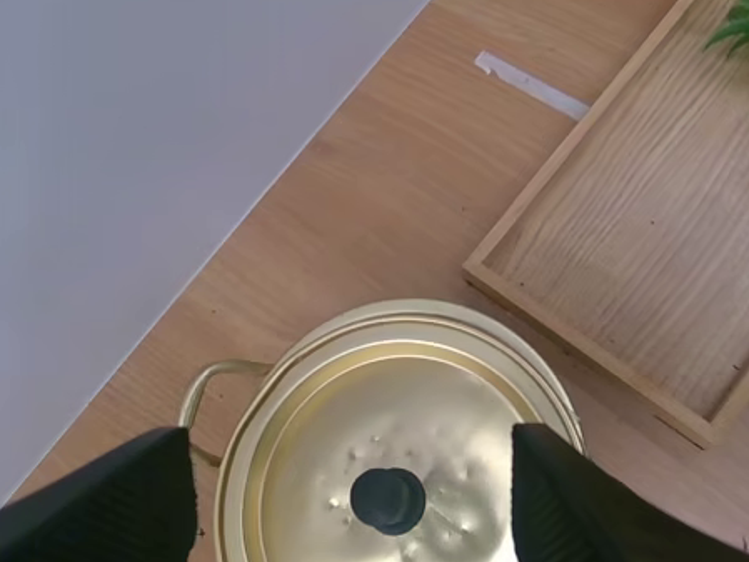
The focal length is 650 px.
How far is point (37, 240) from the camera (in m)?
0.314
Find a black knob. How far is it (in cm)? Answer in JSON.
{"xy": [387, 499], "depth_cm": 26.4}
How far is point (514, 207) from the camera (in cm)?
37.3
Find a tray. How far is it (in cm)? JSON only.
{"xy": [673, 244], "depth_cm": 36.4}
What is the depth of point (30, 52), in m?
0.258
